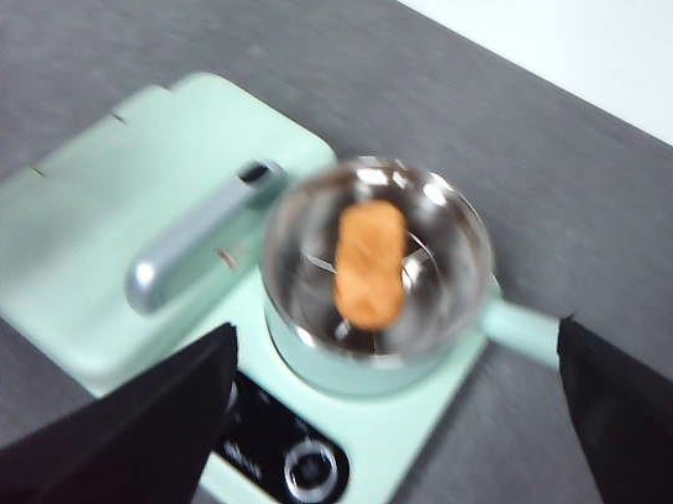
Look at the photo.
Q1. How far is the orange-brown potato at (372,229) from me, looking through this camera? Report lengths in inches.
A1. The camera sees the orange-brown potato at (372,229) at a depth of 14.9 inches.

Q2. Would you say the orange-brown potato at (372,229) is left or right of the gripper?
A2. To reach the orange-brown potato at (372,229), the hand has to go left.

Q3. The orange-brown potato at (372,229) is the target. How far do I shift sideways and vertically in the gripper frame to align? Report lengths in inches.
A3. To line the gripper up with the orange-brown potato at (372,229) in its own frame, it should move 0.7 inches to the left and 3.2 inches down.

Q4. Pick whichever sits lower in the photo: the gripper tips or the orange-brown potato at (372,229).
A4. The gripper tips are lower in the photo.

